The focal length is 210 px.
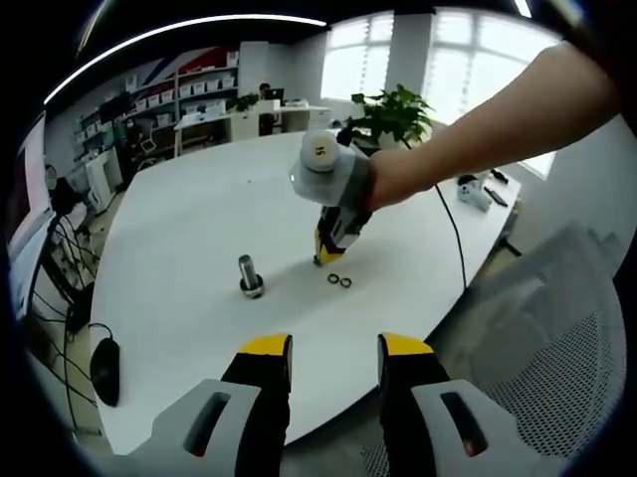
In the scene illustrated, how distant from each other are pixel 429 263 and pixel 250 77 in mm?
5305

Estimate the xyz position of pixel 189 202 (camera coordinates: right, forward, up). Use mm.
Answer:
(-383, 463, 108)

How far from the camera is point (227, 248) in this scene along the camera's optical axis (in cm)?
35.2

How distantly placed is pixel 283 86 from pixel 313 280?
5.425m

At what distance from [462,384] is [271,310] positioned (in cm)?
25.8

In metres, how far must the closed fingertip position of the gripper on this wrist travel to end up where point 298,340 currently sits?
0.145

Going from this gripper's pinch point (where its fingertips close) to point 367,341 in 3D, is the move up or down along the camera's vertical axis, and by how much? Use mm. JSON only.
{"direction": "down", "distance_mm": 78}

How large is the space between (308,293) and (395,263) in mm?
164

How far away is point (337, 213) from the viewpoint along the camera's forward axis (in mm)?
300

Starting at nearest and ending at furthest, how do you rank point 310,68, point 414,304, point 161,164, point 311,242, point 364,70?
1. point 414,304
2. point 311,242
3. point 161,164
4. point 364,70
5. point 310,68

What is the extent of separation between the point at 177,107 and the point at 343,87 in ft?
11.634

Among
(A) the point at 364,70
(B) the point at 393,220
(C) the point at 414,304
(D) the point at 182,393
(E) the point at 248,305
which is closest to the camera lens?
(D) the point at 182,393

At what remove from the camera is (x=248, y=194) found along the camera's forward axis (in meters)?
0.507

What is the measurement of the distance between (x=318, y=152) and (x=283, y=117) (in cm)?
411.6

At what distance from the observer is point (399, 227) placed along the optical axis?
1.475 feet

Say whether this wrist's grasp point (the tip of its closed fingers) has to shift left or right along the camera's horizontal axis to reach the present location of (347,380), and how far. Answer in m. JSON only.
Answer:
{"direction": "right", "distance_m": 0.020}

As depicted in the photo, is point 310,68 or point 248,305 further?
point 310,68

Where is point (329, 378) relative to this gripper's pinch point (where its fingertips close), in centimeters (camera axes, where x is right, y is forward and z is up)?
(-0.1, 8.5, -10.8)

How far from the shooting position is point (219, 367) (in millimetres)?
198

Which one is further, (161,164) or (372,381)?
(161,164)

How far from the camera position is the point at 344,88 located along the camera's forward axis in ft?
9.672

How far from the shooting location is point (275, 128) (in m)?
3.655

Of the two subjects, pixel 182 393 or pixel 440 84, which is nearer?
pixel 182 393

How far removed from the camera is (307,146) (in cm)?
17.8

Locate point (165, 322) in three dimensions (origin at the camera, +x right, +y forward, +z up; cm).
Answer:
(-24.7, 22.2, -11.8)

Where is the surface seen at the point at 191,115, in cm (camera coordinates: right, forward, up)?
(-197.4, 205.1, 177.7)

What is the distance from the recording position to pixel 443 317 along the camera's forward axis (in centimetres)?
28.0
